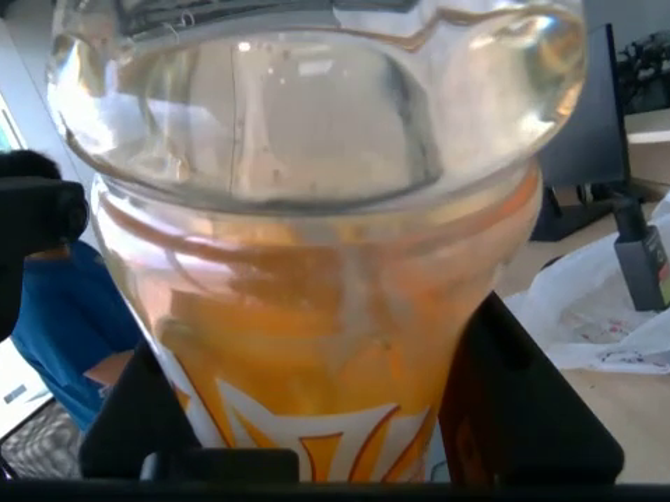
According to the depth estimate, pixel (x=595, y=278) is 0.735 meters from the camera.
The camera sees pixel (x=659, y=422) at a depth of 0.466 meters.
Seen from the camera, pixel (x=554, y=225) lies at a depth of 1.147 meters.
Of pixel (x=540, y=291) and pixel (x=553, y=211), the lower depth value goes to pixel (x=540, y=291).
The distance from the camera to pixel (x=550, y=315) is 0.704 meters.
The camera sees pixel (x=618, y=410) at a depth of 0.501 meters.
